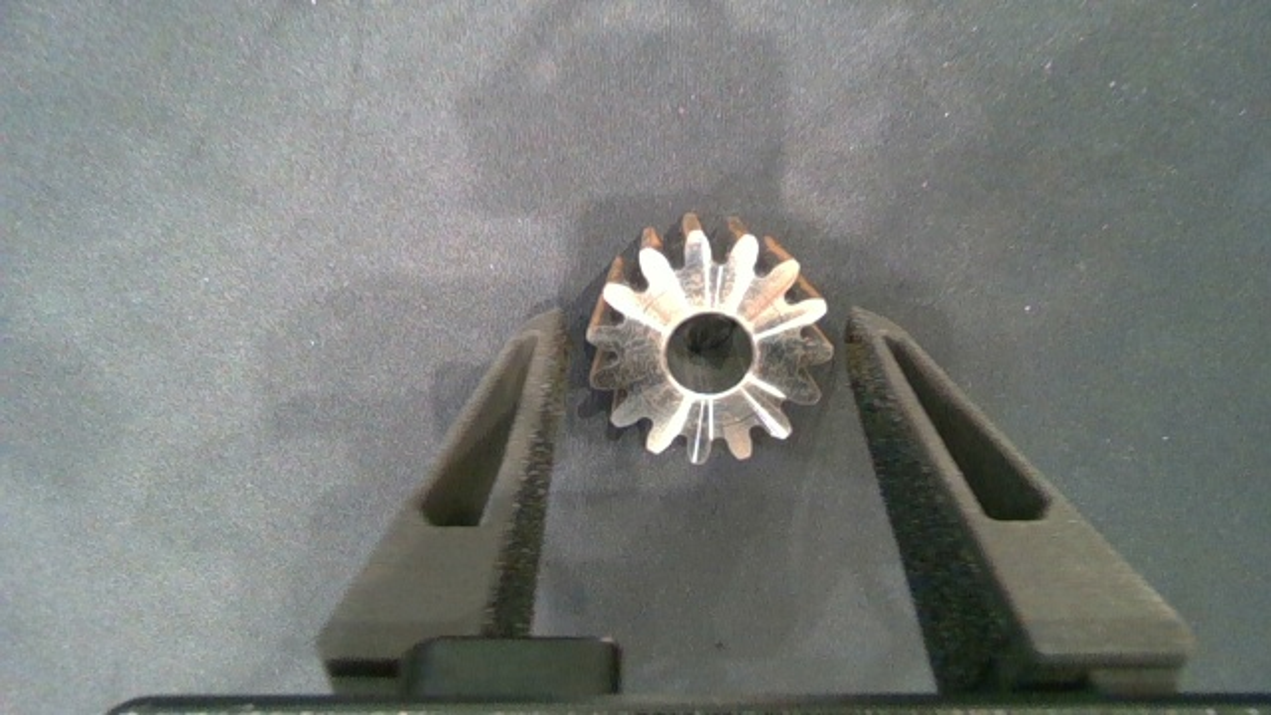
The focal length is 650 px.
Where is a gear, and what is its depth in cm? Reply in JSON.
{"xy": [707, 348], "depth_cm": 12.0}
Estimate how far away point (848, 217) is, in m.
0.12
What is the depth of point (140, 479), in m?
0.15
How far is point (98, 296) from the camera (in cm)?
13.5
